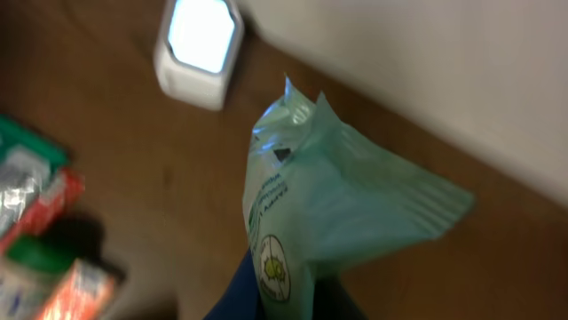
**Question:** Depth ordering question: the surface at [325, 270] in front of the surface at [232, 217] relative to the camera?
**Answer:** Yep.

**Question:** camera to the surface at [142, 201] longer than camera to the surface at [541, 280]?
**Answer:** Nope.

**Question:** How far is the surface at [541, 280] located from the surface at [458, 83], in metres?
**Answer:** As the crow flies, the surface at [541, 280] to the surface at [458, 83] is 0.388 m.

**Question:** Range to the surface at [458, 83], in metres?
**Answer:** By my estimate, the surface at [458, 83] is 0.407 m from the camera.

